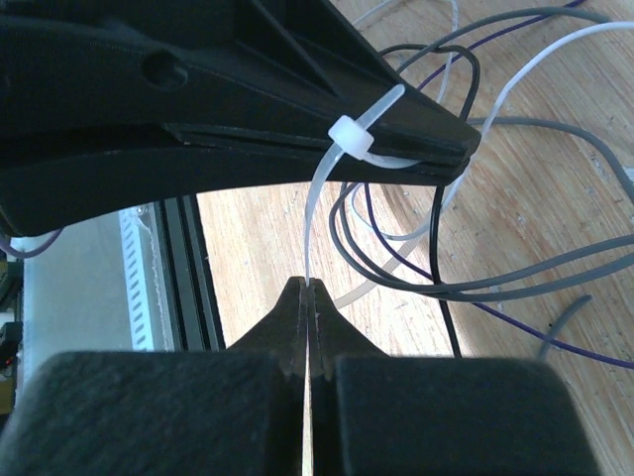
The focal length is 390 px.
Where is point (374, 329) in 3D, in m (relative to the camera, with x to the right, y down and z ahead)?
(0.028, 0.045, 0.196)

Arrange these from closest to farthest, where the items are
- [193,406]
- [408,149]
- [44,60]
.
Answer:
[193,406]
[44,60]
[408,149]

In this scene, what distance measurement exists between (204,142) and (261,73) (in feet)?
0.082

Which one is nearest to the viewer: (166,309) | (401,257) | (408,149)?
(408,149)

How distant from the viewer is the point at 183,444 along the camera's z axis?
2.9 centimetres

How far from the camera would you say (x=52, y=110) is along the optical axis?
8.2cm

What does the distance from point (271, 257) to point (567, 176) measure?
169 millimetres

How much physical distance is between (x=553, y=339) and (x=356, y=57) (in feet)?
0.402

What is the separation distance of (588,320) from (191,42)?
0.160 meters

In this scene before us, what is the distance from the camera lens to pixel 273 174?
0.348 ft

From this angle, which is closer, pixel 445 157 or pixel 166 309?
pixel 445 157

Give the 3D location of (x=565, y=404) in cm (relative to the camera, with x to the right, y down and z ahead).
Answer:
(2.0, 1.4, 3.2)

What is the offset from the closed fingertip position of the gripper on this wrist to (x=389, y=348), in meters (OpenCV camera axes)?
(0.040, 0.035, 0.041)

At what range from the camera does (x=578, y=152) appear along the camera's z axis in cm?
14.7

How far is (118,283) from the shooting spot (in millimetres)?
402

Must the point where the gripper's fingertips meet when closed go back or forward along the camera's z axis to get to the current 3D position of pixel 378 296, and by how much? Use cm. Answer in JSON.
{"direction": "forward", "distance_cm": 4.9}

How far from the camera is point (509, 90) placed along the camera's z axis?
0.546ft

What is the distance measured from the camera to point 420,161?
104 mm

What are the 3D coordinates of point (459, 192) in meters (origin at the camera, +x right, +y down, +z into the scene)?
(0.064, -0.022, 0.176)

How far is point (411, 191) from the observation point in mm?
193

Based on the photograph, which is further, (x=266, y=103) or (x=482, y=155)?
(x=482, y=155)

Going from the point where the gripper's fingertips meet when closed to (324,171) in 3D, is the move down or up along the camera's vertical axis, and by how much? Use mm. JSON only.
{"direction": "up", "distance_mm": 37}

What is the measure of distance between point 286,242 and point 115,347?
0.254 metres

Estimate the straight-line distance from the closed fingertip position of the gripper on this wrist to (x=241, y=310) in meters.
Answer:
0.133

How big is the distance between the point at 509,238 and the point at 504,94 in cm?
6.1

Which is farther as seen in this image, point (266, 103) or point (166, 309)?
point (166, 309)

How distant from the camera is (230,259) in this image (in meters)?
0.285
